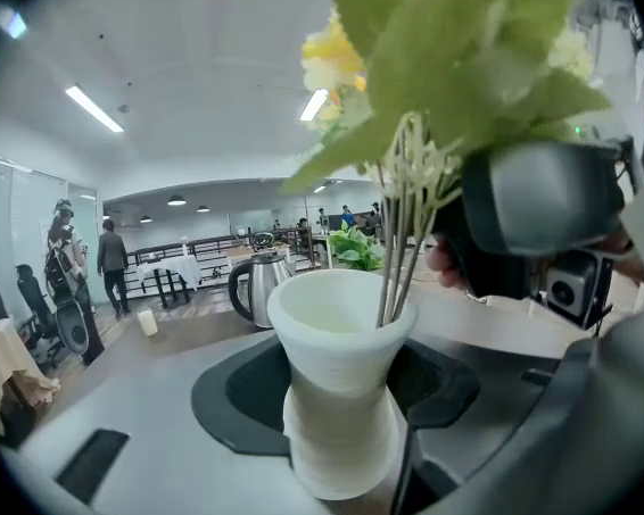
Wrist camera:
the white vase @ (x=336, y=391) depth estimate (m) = 0.07
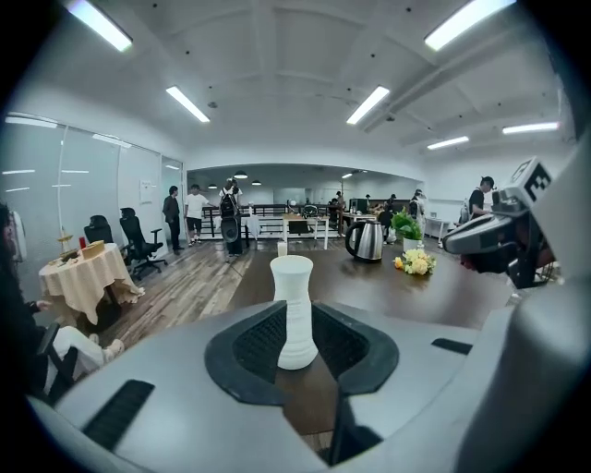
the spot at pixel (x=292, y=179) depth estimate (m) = 4.77
